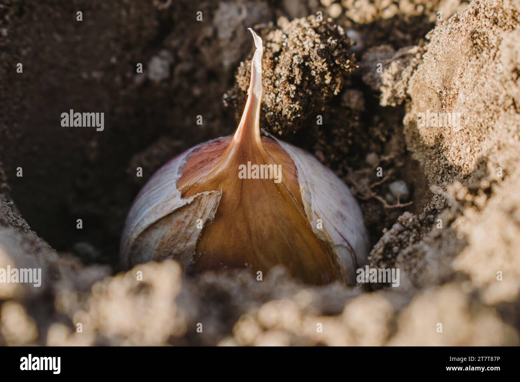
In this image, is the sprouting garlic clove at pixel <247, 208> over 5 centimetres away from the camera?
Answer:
yes
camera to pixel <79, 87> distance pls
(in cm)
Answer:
roughly 8.3 centimetres
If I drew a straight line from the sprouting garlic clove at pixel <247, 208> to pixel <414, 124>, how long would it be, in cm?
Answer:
roughly 2.2 centimetres
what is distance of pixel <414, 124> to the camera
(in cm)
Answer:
roughly 7.0 centimetres
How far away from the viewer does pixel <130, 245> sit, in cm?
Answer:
roughly 6.7 centimetres
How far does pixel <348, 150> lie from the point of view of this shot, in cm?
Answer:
roughly 7.6 centimetres
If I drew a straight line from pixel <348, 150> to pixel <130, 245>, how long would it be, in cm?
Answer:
roughly 2.9 centimetres
